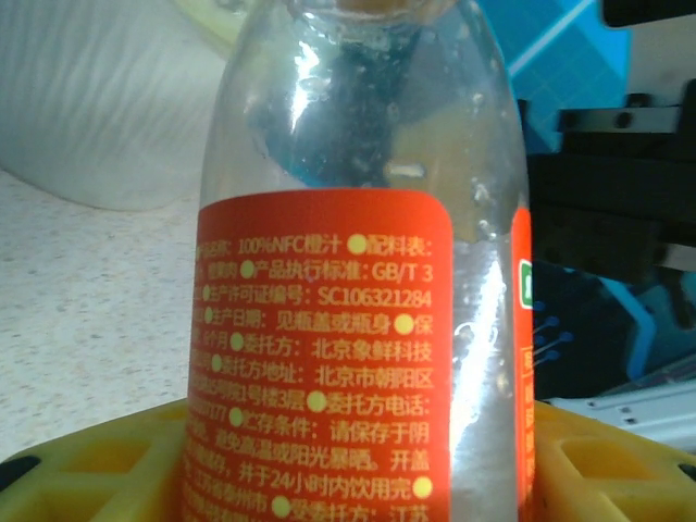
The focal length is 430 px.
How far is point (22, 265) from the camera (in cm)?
31.7
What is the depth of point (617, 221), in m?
0.153
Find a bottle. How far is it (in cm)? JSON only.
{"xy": [361, 390], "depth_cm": 4.9}
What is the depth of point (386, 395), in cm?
4.8
